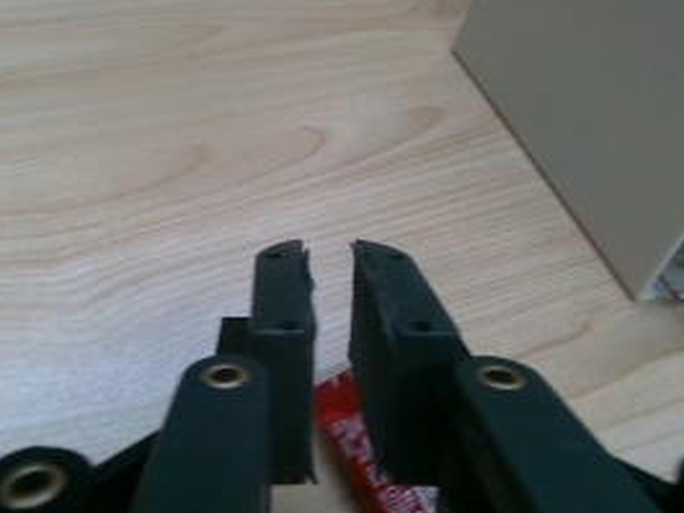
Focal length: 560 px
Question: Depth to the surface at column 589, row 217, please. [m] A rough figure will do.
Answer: 0.20 m

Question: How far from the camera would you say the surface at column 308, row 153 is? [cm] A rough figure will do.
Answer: 19 cm

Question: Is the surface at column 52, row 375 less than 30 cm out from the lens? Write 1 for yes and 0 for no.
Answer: 1

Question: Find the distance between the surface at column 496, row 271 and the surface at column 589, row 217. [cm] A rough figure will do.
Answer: 4 cm

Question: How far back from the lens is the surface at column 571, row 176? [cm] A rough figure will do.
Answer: 20 cm

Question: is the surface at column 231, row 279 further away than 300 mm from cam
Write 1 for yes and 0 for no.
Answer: 0

